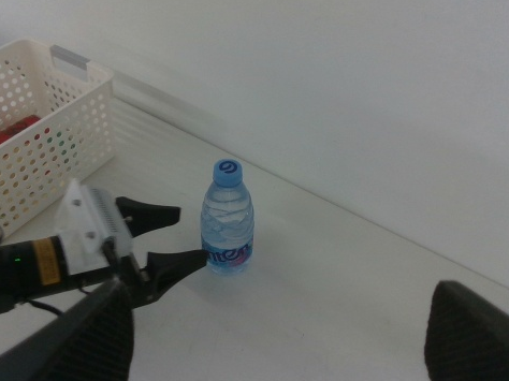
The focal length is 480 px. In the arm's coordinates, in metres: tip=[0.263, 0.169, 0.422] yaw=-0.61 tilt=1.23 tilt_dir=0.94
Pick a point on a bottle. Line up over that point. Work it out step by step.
Bottle: at (228, 219)
Going straight down, the gripper lands: below the picture
Error right in the picture ~ -0.018 m
Error up in the picture ~ 0.328 m
Picture right, in the arm's axes = (cos(yaw), sin(yaw)) = (cos(-0.61), sin(-0.61)) = (0.820, -0.573)
Picture up, in the arm's axes = (-sin(yaw), cos(yaw)) = (0.573, 0.820)
Move = error right * picture right + error up * picture up = -0.018 * (0.820, -0.573) + 0.328 * (0.573, 0.820) = (0.173, 0.279) m
Goal = tip + move = (0.263, 0.169) + (0.173, 0.279) = (0.436, 0.448) m
Length of the move = sqrt(0.173**2 + 0.279**2) = 0.328 m
Already lined up (within 0.02 m)? 0.328 >= 0.02, so no
